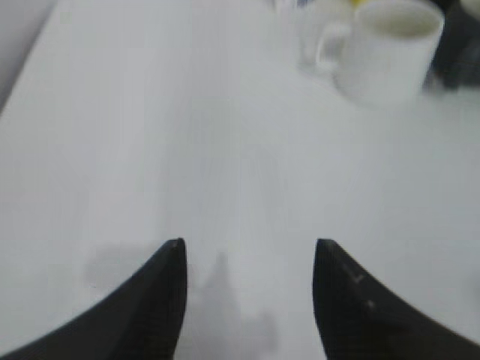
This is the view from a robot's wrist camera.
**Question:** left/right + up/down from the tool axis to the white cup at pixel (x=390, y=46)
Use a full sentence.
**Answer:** Depth aside, aligning with the white cup at pixel (x=390, y=46) needs a move of 131 mm to the right and 54 mm up.

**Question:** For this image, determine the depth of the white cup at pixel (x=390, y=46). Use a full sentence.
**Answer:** The picture puts the white cup at pixel (x=390, y=46) at a depth of 335 mm.

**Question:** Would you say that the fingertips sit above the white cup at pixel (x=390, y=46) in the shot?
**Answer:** No.

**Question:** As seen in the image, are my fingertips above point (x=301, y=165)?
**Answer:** No.

